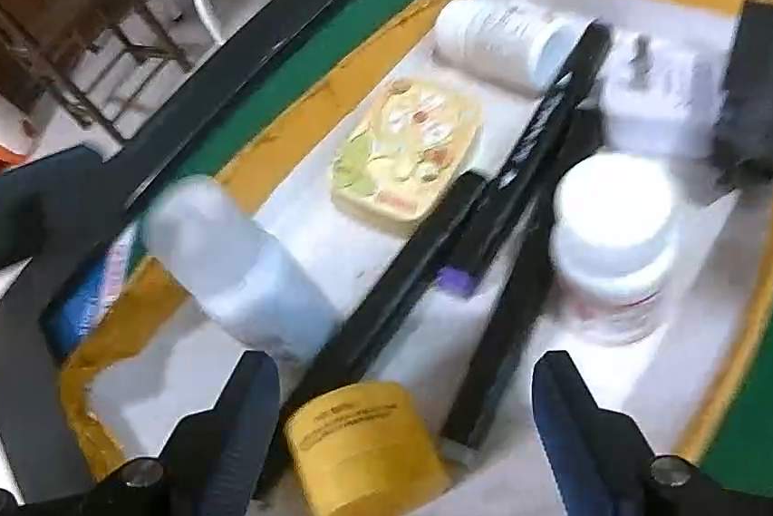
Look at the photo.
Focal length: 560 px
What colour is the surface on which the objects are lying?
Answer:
Mostly white.
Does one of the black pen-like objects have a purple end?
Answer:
Yes, one of them has a purple end.
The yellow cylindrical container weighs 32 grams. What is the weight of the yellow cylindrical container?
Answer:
The yellow cylindrical container weighs 32 grams.
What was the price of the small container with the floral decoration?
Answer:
The photo cannot show its price.
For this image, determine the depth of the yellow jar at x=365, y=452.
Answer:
5.6 inches
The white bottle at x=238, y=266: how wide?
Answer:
1.3 inches
